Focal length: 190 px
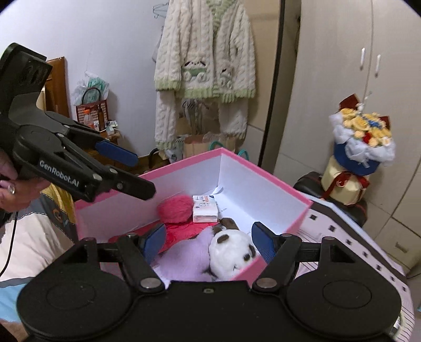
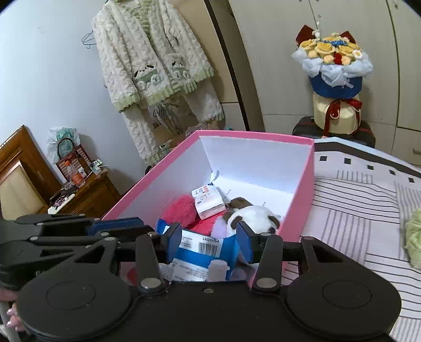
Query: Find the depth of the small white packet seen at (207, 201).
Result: 0.304 metres
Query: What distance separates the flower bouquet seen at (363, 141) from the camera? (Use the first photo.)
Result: 0.466 metres
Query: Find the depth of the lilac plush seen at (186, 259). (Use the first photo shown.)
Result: 0.259 metres
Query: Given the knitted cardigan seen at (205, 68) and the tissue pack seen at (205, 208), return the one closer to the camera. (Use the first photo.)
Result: The tissue pack
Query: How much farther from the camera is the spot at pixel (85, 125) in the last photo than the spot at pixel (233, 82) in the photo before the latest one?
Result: 0.182 metres
